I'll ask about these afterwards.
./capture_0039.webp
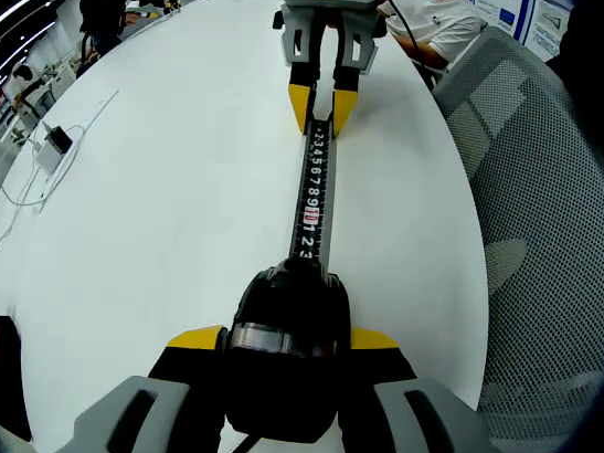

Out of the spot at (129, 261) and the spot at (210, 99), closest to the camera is the spot at (129, 261).
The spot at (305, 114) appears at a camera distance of 203 millimetres.
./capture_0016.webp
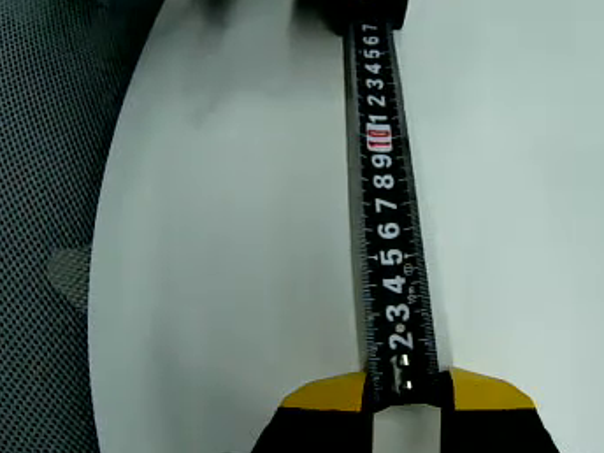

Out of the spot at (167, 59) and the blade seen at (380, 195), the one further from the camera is the spot at (167, 59).
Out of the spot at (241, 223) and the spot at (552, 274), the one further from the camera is the spot at (241, 223).
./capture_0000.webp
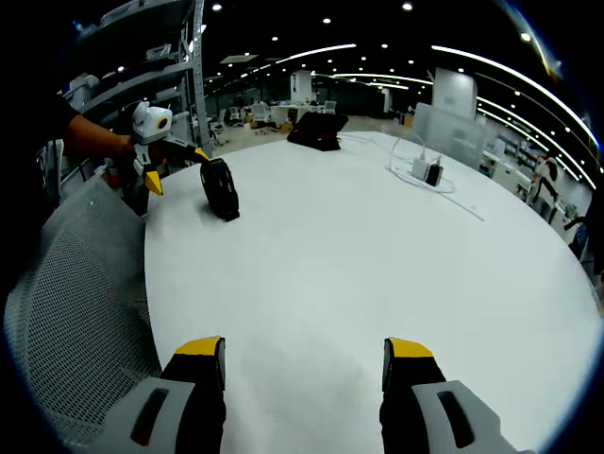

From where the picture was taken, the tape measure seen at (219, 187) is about 289 millimetres away.
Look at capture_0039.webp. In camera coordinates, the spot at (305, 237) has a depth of 174 millimetres.
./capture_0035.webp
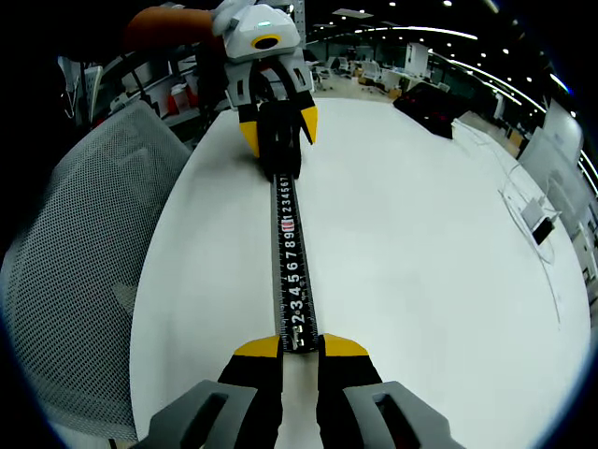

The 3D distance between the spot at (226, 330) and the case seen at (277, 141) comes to 191 millimetres.
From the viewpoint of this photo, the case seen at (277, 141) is 200 millimetres away.
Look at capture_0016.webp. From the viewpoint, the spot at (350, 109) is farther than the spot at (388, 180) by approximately 25 millimetres.
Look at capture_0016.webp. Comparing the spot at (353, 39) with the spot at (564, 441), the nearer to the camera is the spot at (564, 441).
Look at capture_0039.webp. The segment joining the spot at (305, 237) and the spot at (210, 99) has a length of 232 millimetres.
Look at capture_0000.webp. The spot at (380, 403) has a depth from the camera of 111 millimetres.
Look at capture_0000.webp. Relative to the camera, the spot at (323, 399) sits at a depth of 118 millimetres.
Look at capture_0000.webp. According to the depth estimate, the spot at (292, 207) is 312 millimetres from the camera.
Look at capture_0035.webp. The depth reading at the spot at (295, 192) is 202 millimetres.
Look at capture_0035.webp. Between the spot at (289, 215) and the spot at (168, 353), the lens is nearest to the spot at (168, 353).
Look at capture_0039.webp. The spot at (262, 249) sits 172 millimetres from the camera.
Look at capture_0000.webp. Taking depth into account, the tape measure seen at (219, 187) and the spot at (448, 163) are 763 millimetres apart.
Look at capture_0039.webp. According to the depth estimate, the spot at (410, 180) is 197 millimetres from the camera.
